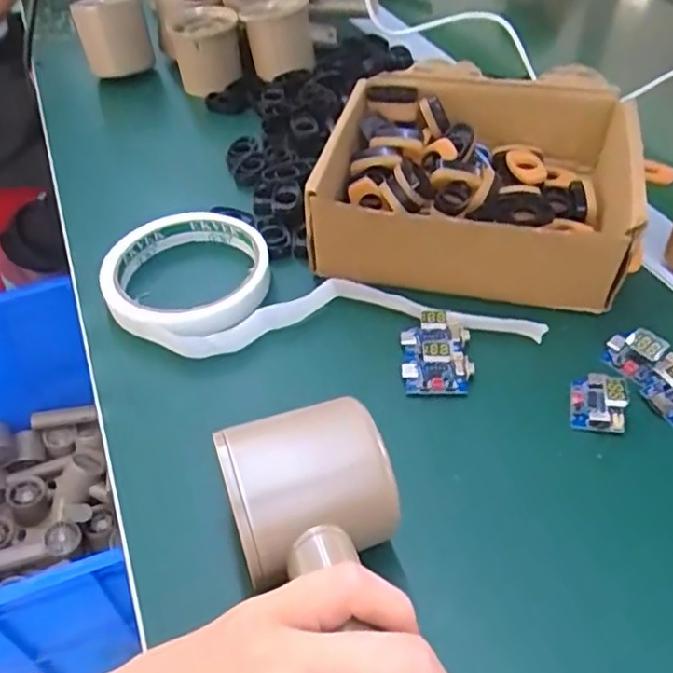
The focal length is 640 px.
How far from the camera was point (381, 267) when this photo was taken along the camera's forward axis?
0.344 m

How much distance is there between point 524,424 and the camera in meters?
0.293

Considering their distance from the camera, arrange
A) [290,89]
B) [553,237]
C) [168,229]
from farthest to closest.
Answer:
1. [290,89]
2. [168,229]
3. [553,237]

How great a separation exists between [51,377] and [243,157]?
715 millimetres

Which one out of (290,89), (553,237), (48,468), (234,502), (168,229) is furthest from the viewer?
(48,468)

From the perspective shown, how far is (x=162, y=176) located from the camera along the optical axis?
22.16 inches

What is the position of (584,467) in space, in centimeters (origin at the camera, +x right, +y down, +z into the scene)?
(10.6, 5.6, 27.4)

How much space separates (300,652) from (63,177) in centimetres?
47.3

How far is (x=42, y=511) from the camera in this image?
99.2 centimetres

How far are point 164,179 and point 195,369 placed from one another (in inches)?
11.61

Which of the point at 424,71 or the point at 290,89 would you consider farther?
the point at 290,89

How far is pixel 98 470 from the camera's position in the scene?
95.7 cm

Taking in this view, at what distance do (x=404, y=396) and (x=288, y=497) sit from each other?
97 millimetres

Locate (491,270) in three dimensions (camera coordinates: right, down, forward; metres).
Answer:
(0.079, -0.033, 0.327)

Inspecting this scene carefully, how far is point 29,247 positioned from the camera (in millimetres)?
1001

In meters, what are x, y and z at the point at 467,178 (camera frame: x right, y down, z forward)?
(0.077, -0.093, 0.380)

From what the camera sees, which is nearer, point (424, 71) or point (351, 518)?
point (351, 518)

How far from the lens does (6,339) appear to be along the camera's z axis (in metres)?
0.956

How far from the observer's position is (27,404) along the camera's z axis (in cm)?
103.2

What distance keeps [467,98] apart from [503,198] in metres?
0.081

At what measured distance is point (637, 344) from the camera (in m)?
0.307

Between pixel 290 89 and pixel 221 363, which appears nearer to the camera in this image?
pixel 221 363

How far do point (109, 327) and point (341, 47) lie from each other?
0.382m
